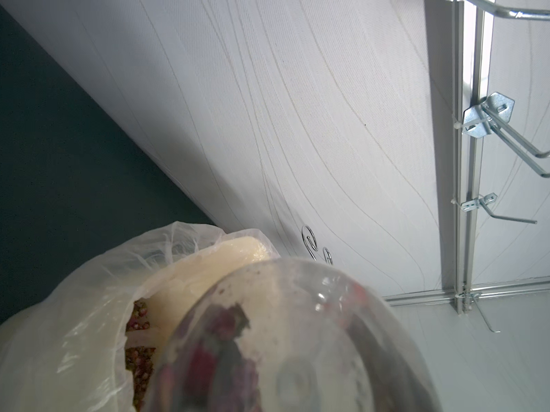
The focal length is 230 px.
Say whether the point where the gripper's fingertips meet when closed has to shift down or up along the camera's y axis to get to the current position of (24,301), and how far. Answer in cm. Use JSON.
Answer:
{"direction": "down", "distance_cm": 6.1}

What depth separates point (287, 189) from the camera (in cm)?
53.1

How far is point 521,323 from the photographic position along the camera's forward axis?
2.167ft

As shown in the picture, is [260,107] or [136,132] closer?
[260,107]

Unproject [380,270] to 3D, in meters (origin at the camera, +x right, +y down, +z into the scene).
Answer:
(0.337, 0.189, 0.726)

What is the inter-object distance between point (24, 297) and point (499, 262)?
99.1cm

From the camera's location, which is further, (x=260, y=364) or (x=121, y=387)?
(x=121, y=387)

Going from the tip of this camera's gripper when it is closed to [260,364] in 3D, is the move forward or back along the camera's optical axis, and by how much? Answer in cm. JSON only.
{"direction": "back", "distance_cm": 2.6}

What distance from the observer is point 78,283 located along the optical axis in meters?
0.151

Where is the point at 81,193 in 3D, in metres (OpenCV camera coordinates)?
(-0.303, -0.019, 0.377)

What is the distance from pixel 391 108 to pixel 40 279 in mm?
556

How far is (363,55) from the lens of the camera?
327mm

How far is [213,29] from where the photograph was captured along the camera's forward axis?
332 millimetres

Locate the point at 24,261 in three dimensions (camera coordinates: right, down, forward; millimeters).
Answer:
(-314, 65, 306)

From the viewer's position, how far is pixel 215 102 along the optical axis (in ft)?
1.339

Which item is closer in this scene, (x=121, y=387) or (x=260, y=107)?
(x=121, y=387)

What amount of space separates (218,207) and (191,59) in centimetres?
32.9

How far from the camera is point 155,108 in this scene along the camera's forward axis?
43.3cm

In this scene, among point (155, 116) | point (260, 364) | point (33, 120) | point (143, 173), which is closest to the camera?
point (260, 364)

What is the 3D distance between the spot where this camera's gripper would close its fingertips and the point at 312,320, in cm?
5.2

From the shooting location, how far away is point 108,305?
143 millimetres

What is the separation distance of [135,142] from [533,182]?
2.634 ft

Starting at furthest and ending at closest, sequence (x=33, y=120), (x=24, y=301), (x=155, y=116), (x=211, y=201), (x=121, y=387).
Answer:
(x=211, y=201) → (x=155, y=116) → (x=33, y=120) → (x=24, y=301) → (x=121, y=387)

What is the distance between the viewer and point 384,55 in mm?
323

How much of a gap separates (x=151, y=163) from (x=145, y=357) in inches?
13.31

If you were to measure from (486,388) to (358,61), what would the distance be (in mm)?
866

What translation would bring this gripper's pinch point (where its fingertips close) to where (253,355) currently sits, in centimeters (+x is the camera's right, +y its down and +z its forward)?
(-1.6, 2.8, 3.1)
